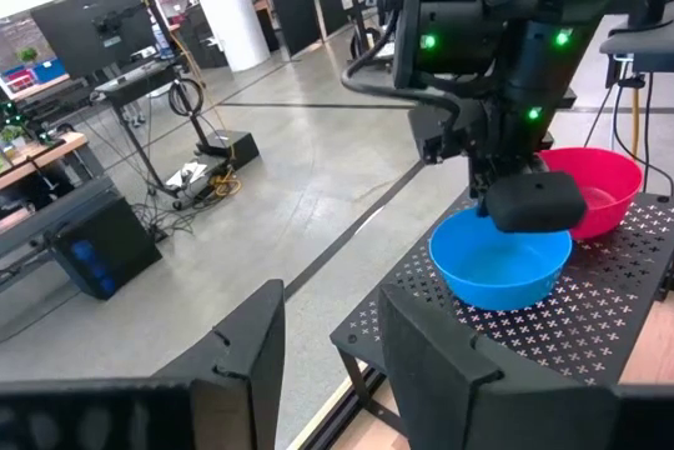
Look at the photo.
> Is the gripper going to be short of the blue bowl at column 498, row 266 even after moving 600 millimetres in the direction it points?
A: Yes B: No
B: No
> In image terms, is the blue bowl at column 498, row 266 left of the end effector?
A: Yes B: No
B: No
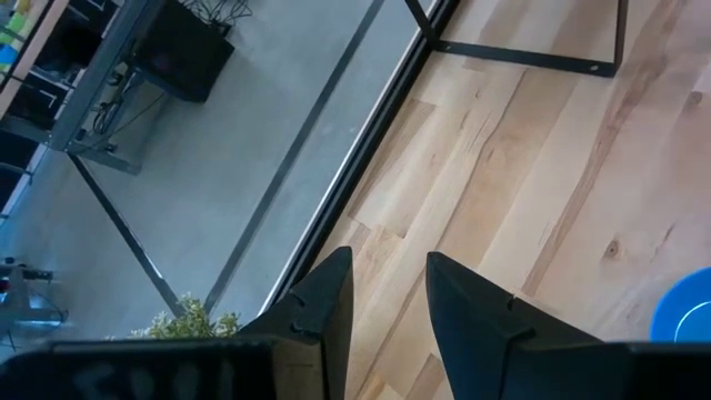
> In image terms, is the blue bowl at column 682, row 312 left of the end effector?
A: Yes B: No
B: No
